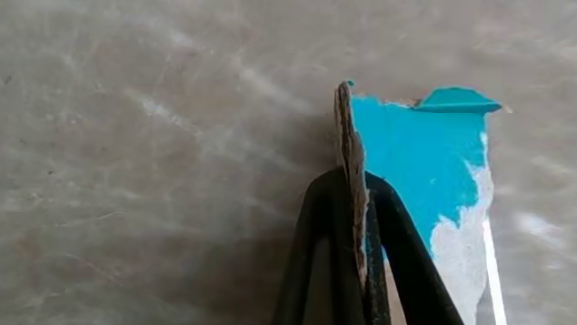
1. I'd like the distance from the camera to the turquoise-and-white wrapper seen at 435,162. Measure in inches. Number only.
5.3
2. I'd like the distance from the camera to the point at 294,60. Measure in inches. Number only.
6.4
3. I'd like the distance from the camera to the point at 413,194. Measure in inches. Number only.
5.2
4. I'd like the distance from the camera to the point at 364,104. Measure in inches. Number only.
5.3
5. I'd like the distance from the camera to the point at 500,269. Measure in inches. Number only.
6.2
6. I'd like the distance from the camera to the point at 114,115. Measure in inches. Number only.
5.6
